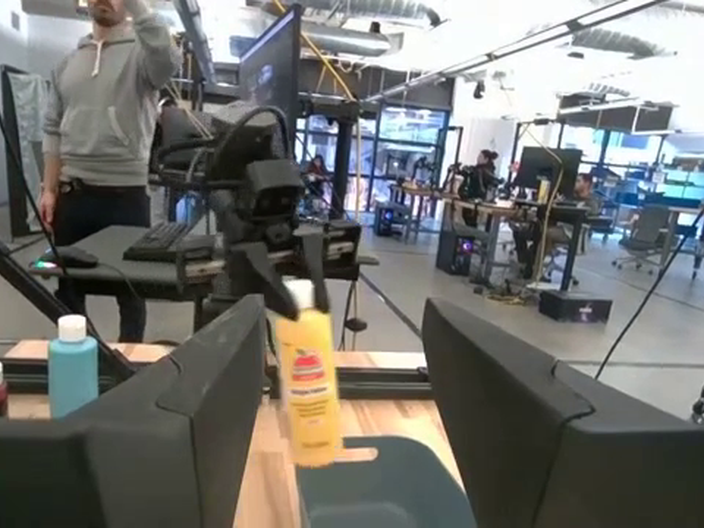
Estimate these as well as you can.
<question>Is it point (386, 198) or point (343, 248) that's farther from the camera?</question>
<answer>Point (386, 198).</answer>
<question>How far apart are point (638, 229) and point (377, 499) in real space, point to point?</question>
<answer>Approx. 6.22 m.</answer>
<question>Range to point (638, 229)?</question>
<answer>Approx. 5.77 m.</answer>
<question>what is distance between point (401, 276) and point (407, 192)</question>
<answer>Approx. 1.27 m.</answer>
<question>How far apart are point (593, 363) and point (343, 248) in real space, point to point?</question>
<answer>Approx. 3.46 m.</answer>
